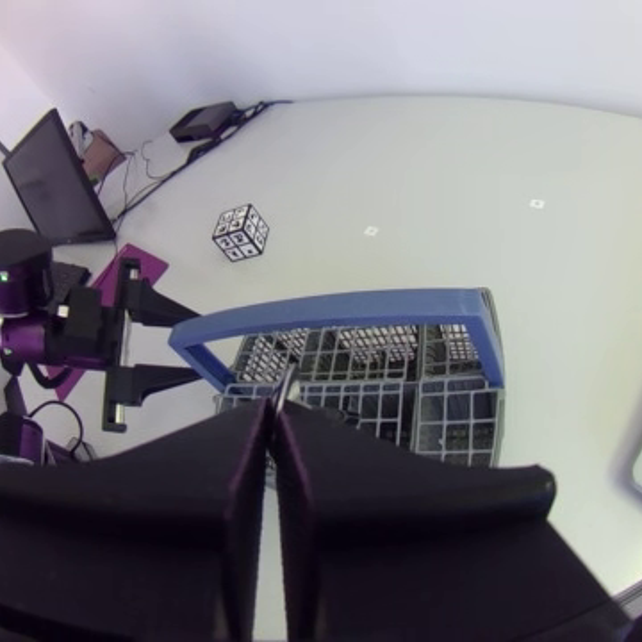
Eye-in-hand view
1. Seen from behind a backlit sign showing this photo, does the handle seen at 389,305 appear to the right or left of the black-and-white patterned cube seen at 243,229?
left
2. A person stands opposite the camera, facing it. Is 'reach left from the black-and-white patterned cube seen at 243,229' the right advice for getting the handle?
yes
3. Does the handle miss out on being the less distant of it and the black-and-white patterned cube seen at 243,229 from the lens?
no
